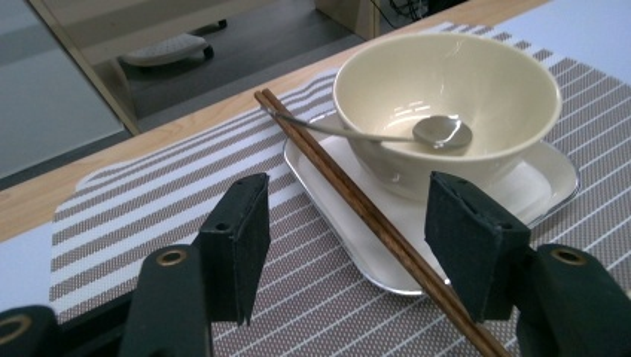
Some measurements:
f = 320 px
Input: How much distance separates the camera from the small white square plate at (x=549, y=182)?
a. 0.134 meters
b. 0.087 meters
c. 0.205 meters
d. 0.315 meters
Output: c.
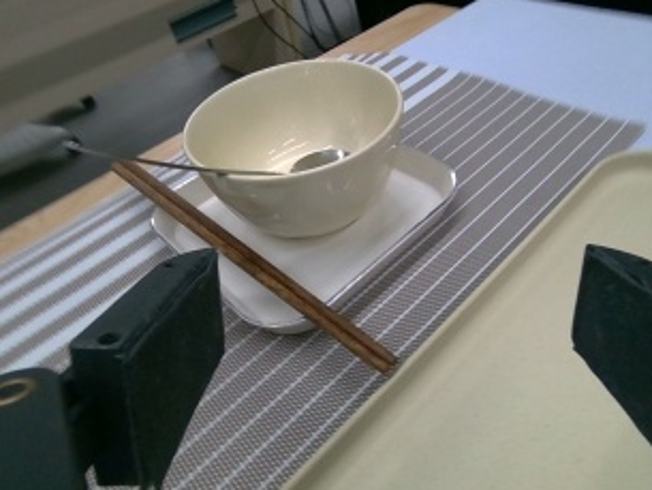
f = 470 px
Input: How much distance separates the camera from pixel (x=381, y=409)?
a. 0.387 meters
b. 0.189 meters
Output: b.
